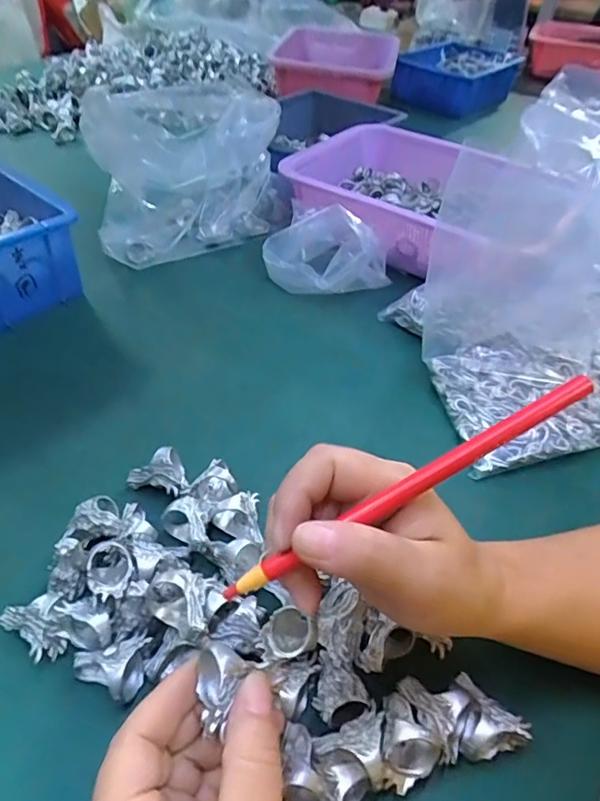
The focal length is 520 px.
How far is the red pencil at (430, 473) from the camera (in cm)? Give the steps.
Edges: (225, 597), (593, 382)
True size across the view ≈ 17.1 cm
Size in the image = sqrt((593 - 225)^2 + (597 - 382)^2) = 426 px
Depth = focal length * true size / size in the image = 520 * 17.1 / 426 = 20.9 cm
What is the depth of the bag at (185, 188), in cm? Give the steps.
Edges: (79, 125), (278, 125)
True size across the view ≈ 22.3 cm
Size in the image = 278 - 79 = 199 px
Depth = focal length * true size / size in the image = 520 * 22.3 / 199 = 58.3 cm
